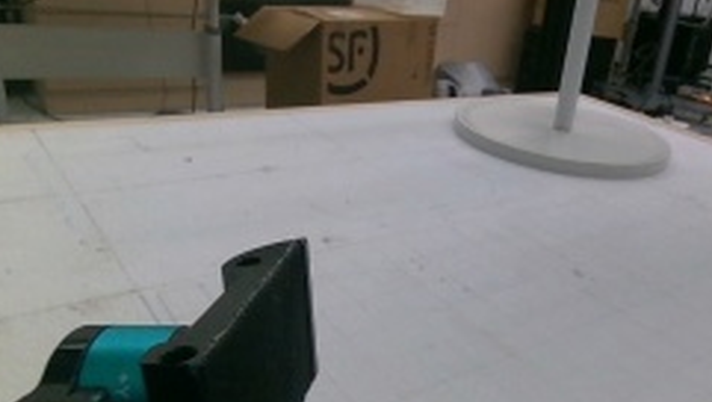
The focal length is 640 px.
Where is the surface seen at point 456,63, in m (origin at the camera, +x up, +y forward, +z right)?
(0.669, 3.146, 0.499)

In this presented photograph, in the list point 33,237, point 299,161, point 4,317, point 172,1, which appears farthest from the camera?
point 172,1

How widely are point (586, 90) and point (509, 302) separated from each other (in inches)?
127.55

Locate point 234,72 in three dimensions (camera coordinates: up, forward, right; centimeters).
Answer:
(46.0, 246.1, -42.3)

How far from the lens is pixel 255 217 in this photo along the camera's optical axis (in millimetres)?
395

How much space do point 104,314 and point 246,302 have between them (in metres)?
0.232

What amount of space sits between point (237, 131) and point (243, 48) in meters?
1.984

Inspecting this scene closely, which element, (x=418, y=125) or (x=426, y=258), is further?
(x=418, y=125)

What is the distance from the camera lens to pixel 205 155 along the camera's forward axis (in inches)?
19.20

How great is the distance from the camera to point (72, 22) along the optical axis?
229.7cm

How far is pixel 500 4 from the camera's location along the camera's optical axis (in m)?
3.236

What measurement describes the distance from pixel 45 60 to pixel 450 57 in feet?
6.045

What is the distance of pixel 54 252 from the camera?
0.341 m

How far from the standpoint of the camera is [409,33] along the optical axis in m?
2.136

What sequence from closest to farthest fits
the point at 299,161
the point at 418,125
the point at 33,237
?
the point at 33,237
the point at 299,161
the point at 418,125

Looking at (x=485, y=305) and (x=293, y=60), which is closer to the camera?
(x=485, y=305)

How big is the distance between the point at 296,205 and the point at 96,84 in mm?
2358

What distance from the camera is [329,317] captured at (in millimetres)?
298

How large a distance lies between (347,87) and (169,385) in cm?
200.5

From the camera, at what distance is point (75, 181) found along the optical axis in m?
0.424

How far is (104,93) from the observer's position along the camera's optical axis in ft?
8.392

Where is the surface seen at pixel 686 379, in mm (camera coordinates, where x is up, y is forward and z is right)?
(-80, 262, 147)

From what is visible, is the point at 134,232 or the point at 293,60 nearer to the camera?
the point at 134,232
